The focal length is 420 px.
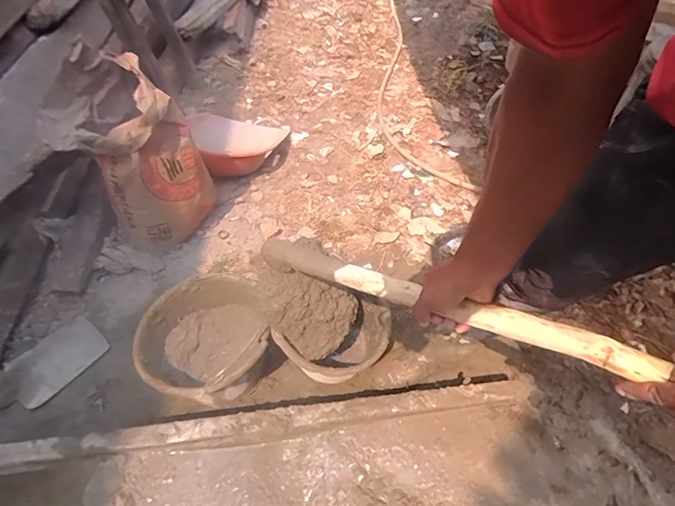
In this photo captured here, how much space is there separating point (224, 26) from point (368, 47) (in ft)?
2.461

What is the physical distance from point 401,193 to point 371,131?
36.9 cm

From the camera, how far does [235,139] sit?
1.664m

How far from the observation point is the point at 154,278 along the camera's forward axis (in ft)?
4.154

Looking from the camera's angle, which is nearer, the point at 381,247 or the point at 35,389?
the point at 35,389

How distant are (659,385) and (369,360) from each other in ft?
1.719

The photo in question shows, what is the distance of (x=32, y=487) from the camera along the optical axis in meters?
0.881

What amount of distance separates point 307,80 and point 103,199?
1134 mm

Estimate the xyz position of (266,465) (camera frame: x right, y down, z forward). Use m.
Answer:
(-0.145, 0.435, 0.851)

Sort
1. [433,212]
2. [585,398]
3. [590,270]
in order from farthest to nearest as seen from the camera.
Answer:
[433,212], [585,398], [590,270]

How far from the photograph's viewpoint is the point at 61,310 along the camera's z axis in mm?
1196

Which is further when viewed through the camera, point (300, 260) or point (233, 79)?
point (233, 79)

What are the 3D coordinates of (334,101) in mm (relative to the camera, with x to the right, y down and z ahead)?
(-12, -691, 1890)

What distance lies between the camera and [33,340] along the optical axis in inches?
45.12

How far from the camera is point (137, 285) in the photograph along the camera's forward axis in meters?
1.250

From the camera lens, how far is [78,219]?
132.1cm

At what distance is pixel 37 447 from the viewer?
0.843 meters

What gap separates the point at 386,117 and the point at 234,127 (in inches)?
25.39

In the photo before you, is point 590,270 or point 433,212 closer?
point 590,270

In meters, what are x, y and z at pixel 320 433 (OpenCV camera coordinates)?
(-0.036, 0.378, 0.870)

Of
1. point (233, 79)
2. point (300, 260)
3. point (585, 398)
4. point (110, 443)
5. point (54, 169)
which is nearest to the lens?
point (300, 260)

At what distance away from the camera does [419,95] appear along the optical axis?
189.0 cm

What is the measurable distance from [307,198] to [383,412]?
33.02 inches
